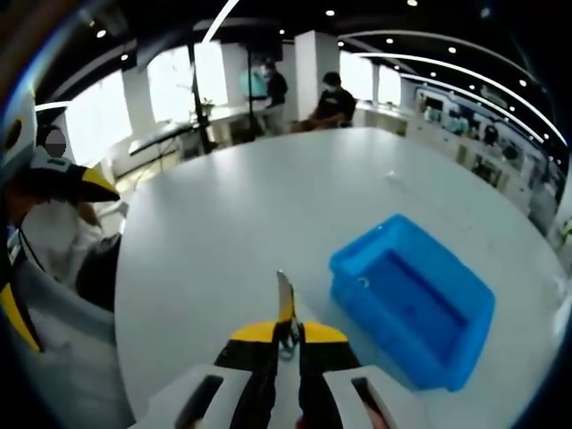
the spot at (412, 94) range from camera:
3.376 metres
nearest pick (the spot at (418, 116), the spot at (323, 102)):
the spot at (323, 102)
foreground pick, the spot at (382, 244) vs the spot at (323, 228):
the spot at (382, 244)
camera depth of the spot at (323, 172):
0.411 metres
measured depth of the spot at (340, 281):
0.163 metres
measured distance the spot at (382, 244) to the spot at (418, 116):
4.531 metres
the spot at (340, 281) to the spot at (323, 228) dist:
0.119 metres
